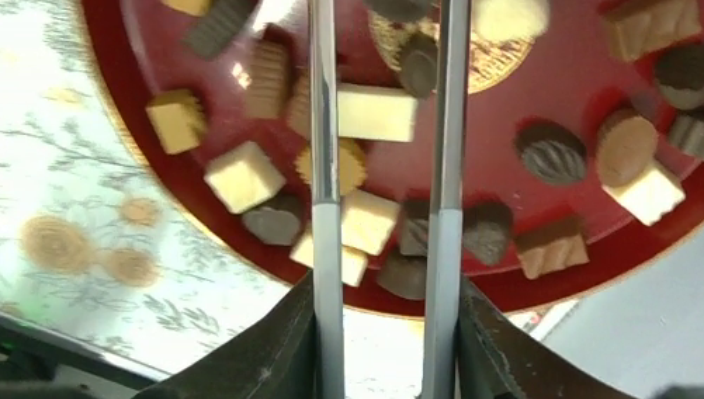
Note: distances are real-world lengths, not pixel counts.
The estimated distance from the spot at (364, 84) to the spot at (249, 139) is 62 millimeters.
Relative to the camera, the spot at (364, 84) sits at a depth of 273 millimeters.
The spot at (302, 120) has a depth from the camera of 262 millimeters.
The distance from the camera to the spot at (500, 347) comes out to 94 millimeters.
